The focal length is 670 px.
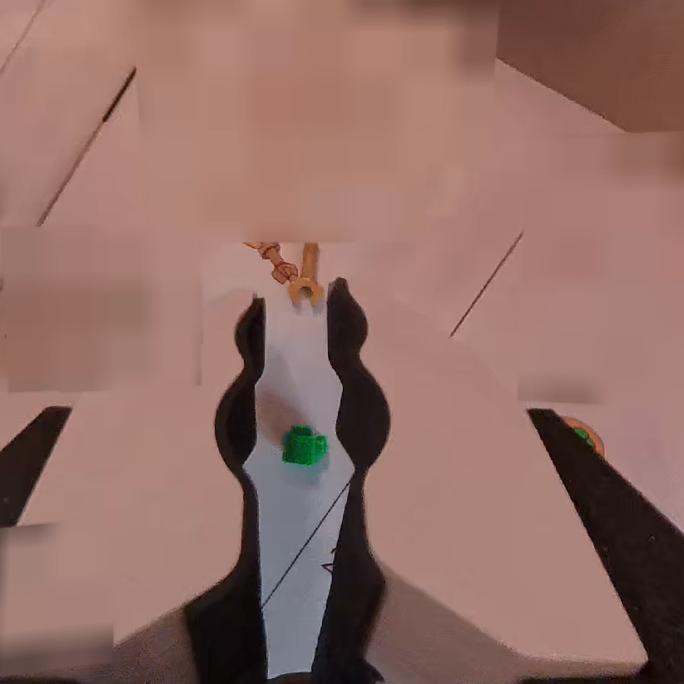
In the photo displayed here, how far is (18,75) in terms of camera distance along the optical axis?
168 mm

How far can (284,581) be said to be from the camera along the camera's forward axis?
155 millimetres

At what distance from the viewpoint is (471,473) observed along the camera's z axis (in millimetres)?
84

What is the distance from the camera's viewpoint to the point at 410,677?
0.072 meters
